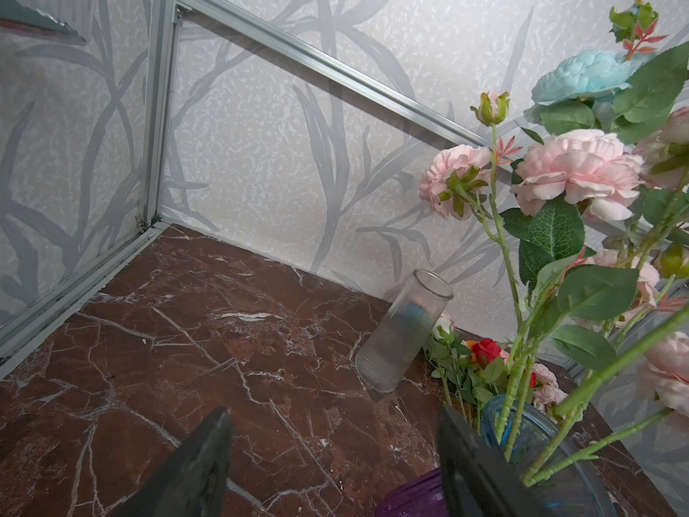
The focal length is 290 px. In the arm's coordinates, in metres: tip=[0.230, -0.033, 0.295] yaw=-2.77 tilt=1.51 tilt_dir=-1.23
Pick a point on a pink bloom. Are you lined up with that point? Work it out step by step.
Pink bloom: pixel (582, 164)
Going straight down, the gripper lands: below the picture
Error right in the picture ≈ 0.149 m
Error up in the picture ≈ 0.152 m
Picture right, in the arm's axes = (cos(yaw), sin(yaw)) = (cos(-2.77), sin(-2.77)) = (-0.932, -0.363)
Picture up, in the arm's axes = (-sin(yaw), cos(yaw)) = (0.363, -0.932)
Move = error right × picture right + error up × picture up = 0.149 × (-0.932, -0.363) + 0.152 × (0.363, -0.932) = (-0.084, -0.196) m
Target = tip + move = (0.230, -0.033) + (-0.084, -0.196) = (0.146, -0.229) m
Length of the move = √((-0.084)² + (-0.196)²) = 0.213 m
Lined up (within 0.02 m)? 0.213 ≥ 0.02, so no
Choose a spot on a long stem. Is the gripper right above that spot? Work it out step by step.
Long stem: pixel (539, 478)
Going straight down, the gripper lands: below the picture
Error right in the picture ≈ 0.231 m
Error up in the picture ≈ 0.064 m
Picture right, in the arm's axes = (cos(yaw), sin(yaw)) = (cos(-2.77), sin(-2.77)) = (-0.932, -0.363)
Picture up, in the arm's axes = (-sin(yaw), cos(yaw)) = (0.363, -0.932)
Move = error right × picture right + error up × picture up = 0.231 × (-0.932, -0.363) + 0.064 × (0.363, -0.932) = (-0.192, -0.144) m
Target = tip + move = (0.230, -0.033) + (-0.192, -0.144) = (0.038, -0.177) m
Length of the move = √((-0.192)² + (-0.144)²) = 0.240 m
Lined up (within 0.02 m)? 0.240 ≥ 0.02, so no
